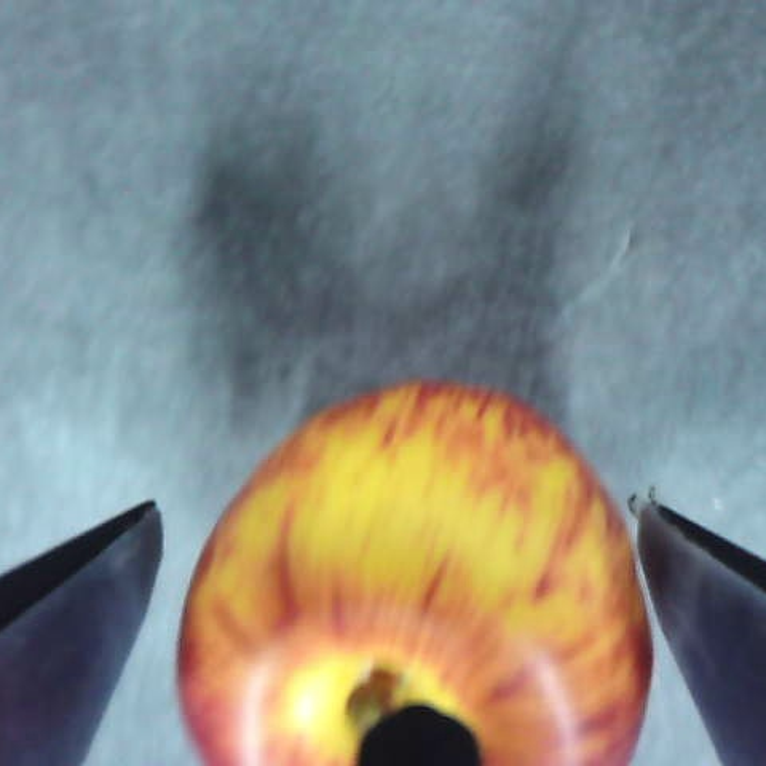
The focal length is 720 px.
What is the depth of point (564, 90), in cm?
13.4
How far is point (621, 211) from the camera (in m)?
0.140
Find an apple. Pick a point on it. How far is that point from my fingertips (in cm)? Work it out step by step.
Where the fingertips would meet: pixel (407, 519), depth ≈ 13.4 cm
Apple: pixel (412, 575), depth ≈ 9.3 cm
Ahead = object depth - fingertip depth = 9.3 - 13.4 = -4.1 cm
Right of the fingertips ≈ 0.1 cm
Down from the fingertips ≈ -0.1 cm
Total distance = sqrt(ahead^2 + right^2 + down^2) = sqrt((-4.1)^2 + 0.1^2 + (-0.1)^2) = 4.1 cm
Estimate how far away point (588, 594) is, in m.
0.095
